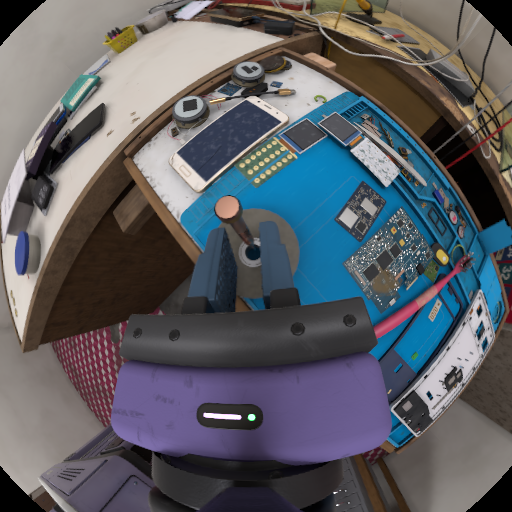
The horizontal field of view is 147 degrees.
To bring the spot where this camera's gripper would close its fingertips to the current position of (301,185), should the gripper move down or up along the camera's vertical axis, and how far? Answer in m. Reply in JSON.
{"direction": "up", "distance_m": 0.066}

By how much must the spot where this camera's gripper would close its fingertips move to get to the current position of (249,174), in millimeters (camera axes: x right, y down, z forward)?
(-1, -79, 65)

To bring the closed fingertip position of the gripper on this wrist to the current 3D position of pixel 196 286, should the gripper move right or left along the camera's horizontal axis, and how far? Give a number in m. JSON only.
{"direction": "left", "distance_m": 0.021}

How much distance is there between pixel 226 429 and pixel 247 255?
0.500 feet

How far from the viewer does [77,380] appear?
3.356ft

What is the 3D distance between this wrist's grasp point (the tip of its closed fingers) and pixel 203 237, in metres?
0.08

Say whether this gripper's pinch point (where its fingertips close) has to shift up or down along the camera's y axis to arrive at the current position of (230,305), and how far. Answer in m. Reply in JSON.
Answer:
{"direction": "down", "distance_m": 0.033}

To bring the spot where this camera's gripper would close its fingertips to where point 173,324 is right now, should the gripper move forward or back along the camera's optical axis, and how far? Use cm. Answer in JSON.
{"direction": "back", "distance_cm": 6.4}

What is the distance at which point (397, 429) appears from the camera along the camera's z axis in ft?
0.50

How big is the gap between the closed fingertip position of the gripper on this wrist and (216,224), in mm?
78

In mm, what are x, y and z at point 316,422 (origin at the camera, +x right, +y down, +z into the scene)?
(16, 44, 38)

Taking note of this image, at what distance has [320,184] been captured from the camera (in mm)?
189

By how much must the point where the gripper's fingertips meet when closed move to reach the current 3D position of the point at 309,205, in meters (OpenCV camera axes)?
(0.059, -0.044, 0.057)

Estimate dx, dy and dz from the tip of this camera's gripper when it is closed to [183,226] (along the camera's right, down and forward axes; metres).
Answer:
(-0.072, -0.026, 0.071)

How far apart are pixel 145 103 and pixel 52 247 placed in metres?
0.29

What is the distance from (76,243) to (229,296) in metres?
0.35

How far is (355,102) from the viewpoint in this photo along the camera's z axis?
0.606 feet

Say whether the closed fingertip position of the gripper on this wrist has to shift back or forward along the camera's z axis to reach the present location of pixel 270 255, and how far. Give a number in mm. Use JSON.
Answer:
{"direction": "back", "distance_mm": 37}

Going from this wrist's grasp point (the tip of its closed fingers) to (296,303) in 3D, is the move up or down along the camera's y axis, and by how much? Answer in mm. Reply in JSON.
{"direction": "down", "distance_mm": 24}

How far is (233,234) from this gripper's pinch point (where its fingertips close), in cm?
4.5
